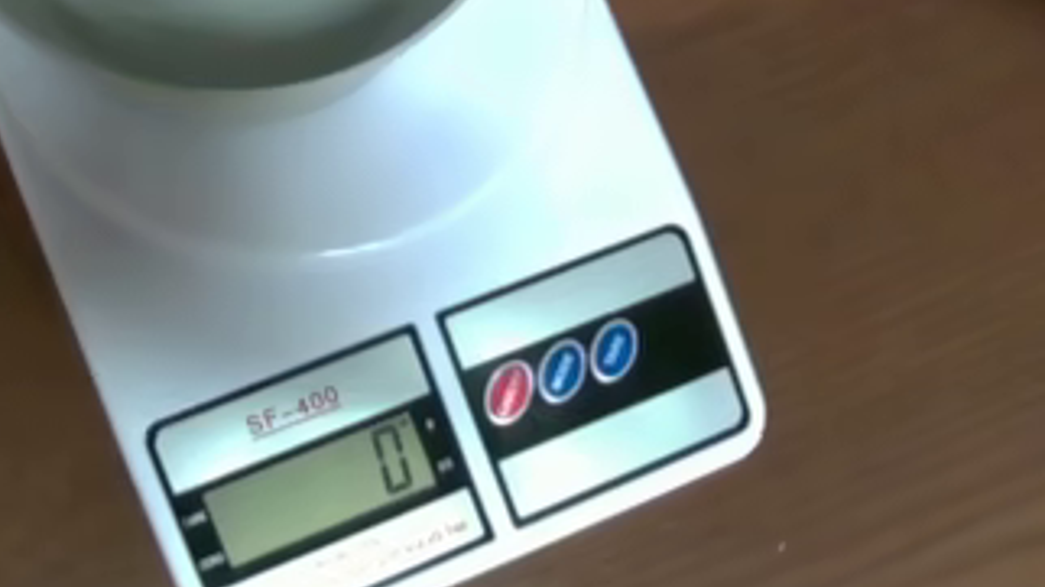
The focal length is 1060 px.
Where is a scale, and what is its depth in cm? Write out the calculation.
Pixel: (384, 267)
Endpoints: (43, 252), (615, 30)
Span in the image = √((615 − 43)² + (252 − 30)²) = 614 px
True span ≈ 15.0 cm
Distance from the camera = focal length × true span ÷ span in the image = 1060 × 15.0 ÷ 614 = 25.9 cm
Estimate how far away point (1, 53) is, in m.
0.234
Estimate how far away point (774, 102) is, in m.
0.297
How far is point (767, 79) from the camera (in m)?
0.297
